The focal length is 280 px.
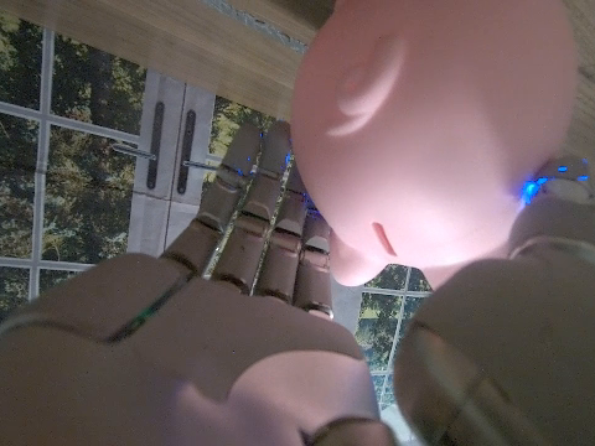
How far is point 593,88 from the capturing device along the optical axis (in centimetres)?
19.6

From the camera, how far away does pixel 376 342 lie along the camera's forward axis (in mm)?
676

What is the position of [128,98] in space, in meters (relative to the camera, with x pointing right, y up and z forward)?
(-0.252, 0.171, 0.421)

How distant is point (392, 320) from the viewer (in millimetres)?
688

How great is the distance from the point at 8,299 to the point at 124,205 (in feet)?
0.665

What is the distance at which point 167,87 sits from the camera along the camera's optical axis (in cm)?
43.7

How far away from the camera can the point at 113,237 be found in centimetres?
44.5

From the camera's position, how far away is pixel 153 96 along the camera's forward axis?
17.00 inches

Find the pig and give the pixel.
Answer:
(443,124)

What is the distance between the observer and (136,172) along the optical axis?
1.449 ft

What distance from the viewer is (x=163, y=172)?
1.492 feet

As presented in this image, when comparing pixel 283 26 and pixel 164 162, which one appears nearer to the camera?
pixel 283 26

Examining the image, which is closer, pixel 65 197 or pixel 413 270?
pixel 65 197

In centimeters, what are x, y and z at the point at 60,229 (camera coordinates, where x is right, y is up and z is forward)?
(-35.5, -1.0, 41.7)

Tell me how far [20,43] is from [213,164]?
0.269 metres

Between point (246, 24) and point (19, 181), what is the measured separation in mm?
389

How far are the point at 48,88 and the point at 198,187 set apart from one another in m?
0.224
